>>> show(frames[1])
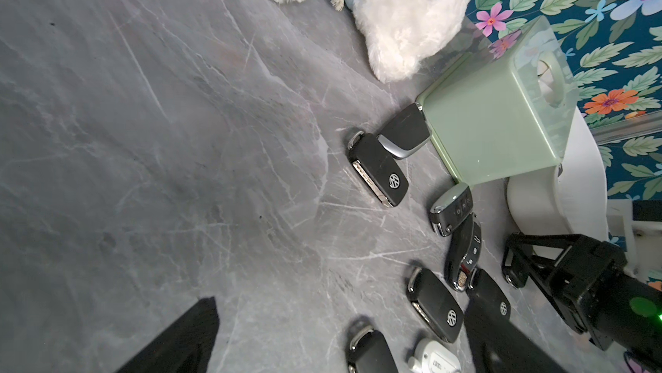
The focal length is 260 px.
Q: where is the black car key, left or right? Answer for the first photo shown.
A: Right.
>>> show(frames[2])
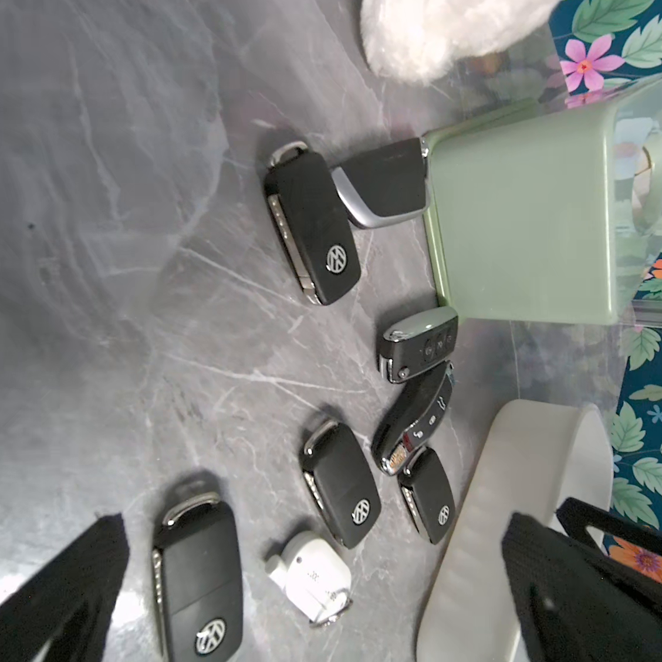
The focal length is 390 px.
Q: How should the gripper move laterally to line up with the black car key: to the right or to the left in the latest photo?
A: Left.
